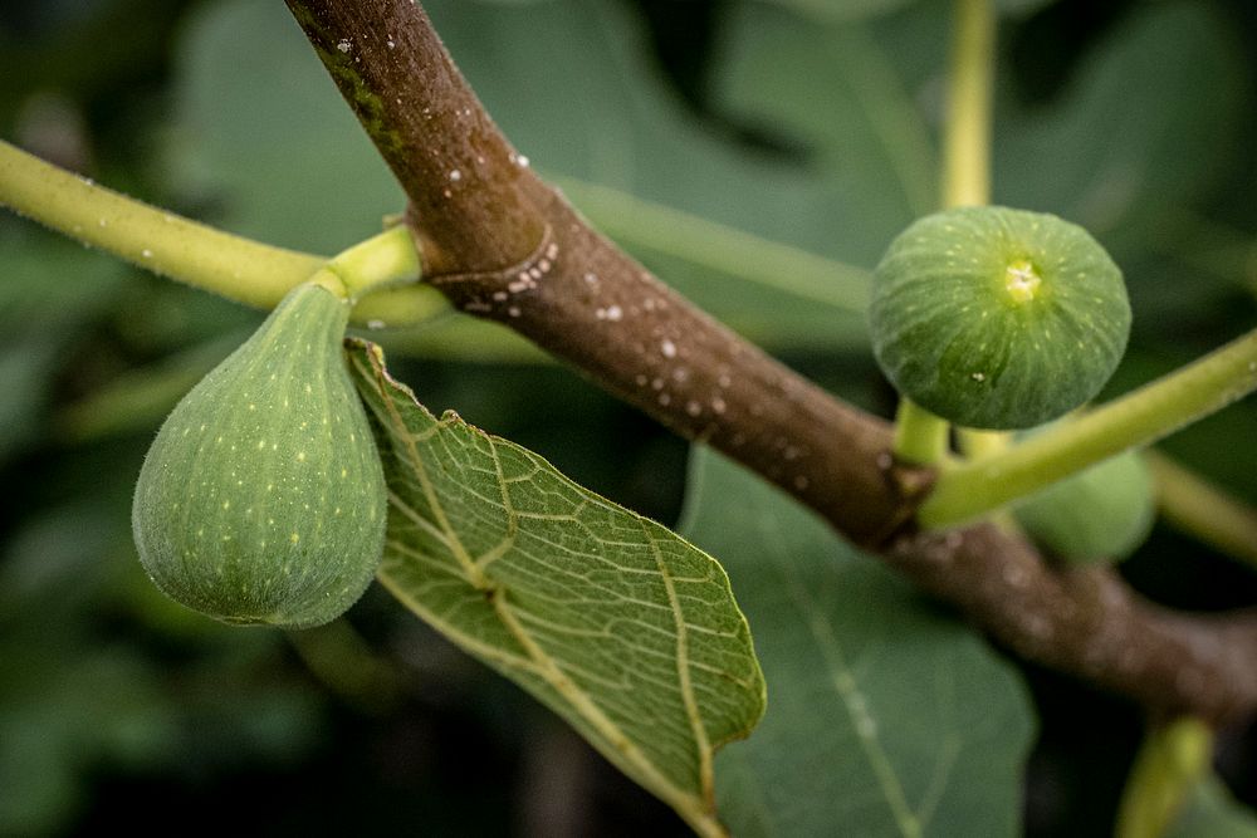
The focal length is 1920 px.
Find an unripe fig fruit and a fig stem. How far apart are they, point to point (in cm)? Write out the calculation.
Unripe fig fruit: pixel (268, 479), depth ≈ 24.2 cm
Fig stem: pixel (377, 263), depth ≈ 26.2 cm
Offset across the image ≈ 3.1 cm
Depth offset = 26.2 − 24.2 = 2.0 cm
Straight-line distance = √(offset across the image² + depth offset²) = √(3.1² + 2.0²) = 3.7 cm
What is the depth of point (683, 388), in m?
0.289
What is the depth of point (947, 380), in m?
0.267
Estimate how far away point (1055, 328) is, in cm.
26.3
